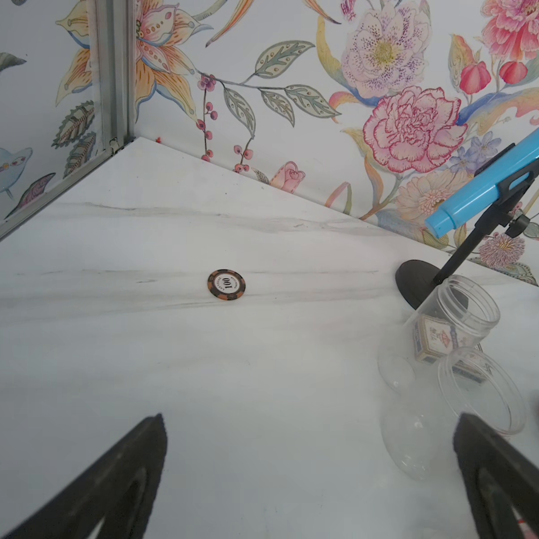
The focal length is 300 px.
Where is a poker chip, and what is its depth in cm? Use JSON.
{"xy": [227, 285], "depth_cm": 32.5}
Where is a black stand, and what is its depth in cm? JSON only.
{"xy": [419, 276], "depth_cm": 44.8}
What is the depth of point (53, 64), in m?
0.36
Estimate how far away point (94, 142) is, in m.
0.47
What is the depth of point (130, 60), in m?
0.44
